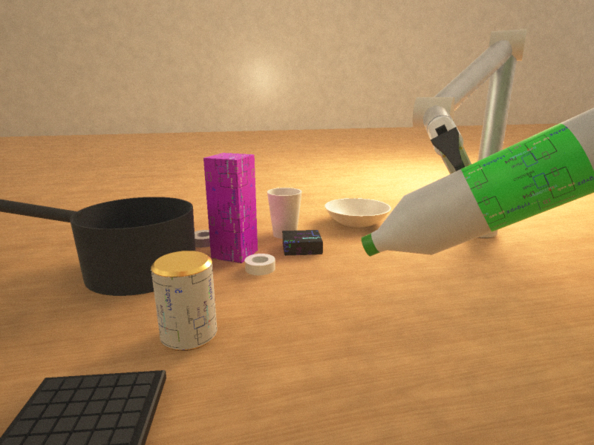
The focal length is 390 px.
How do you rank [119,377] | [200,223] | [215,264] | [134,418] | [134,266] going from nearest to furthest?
[134,418] < [119,377] < [134,266] < [215,264] < [200,223]

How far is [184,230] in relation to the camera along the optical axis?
669 mm

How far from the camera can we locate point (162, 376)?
1.425ft

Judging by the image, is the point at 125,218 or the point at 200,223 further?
the point at 200,223

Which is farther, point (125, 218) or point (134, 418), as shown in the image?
point (125, 218)

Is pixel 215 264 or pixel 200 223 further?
pixel 200 223

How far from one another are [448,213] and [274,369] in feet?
0.915

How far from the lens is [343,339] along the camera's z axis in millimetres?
521

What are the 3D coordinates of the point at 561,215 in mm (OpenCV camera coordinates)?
(705, -19, 1047)

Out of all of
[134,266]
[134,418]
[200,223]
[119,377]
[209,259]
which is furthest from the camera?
[200,223]

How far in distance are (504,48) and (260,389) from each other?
798 mm

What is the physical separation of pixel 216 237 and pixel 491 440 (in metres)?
0.545

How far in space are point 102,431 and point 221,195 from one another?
0.441 meters

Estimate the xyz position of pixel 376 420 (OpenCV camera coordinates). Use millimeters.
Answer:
(80, 197, 392)

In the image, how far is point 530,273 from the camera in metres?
0.710

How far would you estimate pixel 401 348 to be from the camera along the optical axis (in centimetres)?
50.1

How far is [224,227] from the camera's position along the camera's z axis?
0.744 meters

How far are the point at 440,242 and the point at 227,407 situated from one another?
31.3cm

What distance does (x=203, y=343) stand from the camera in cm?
50.2

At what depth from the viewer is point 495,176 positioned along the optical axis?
1.482ft

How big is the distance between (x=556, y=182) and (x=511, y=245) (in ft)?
1.499

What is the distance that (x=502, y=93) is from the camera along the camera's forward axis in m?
0.828

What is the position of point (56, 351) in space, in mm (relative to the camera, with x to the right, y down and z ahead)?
(-305, 163, 499)
